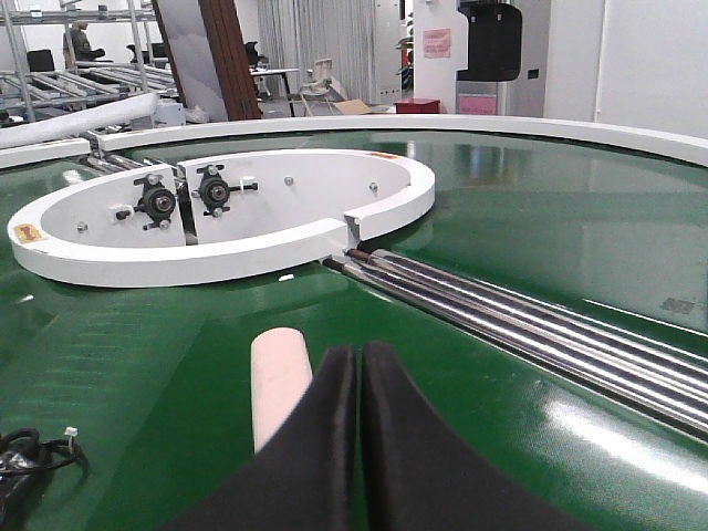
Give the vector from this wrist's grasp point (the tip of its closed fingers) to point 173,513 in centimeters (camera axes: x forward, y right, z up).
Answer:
(20.1, -10.6, -12.6)

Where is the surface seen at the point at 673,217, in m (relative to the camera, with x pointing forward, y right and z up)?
(0.759, 0.441, 0.041)

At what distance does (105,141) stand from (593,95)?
3029 mm

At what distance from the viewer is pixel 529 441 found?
1.177 ft

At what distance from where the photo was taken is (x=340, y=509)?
0.063 meters

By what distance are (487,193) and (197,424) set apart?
26.55 inches

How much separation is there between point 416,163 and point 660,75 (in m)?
2.859

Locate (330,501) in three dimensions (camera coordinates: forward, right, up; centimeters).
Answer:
(6.3, -0.3, -2.9)

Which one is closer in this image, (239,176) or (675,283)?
(675,283)

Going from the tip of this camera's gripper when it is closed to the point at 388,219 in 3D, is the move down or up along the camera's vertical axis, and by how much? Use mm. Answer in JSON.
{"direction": "up", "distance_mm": 67}

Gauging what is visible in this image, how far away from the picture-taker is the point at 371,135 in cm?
156.5

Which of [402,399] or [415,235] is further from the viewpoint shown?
[415,235]

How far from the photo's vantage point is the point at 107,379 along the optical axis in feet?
1.488

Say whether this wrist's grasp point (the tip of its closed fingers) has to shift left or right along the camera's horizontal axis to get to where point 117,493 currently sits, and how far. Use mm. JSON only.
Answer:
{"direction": "left", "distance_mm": 146}

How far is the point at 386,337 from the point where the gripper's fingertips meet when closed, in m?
0.376

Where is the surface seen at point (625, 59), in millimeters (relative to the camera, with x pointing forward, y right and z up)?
(3280, 1622, 1124)

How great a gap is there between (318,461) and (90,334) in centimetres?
52.2

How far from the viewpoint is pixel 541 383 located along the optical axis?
0.418 metres

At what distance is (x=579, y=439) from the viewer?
358 millimetres

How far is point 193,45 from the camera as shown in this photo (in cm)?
209.8

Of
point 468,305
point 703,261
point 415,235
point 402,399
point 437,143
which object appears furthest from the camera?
point 437,143

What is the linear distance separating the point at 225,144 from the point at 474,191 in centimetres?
86.0

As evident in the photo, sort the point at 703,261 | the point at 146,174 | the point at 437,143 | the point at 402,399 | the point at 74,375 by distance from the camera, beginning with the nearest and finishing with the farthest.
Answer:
the point at 402,399
the point at 74,375
the point at 703,261
the point at 146,174
the point at 437,143

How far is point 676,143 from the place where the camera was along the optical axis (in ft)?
3.563

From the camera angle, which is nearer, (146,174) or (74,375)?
(74,375)

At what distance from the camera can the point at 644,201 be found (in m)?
0.835

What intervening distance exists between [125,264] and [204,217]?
1.739ft
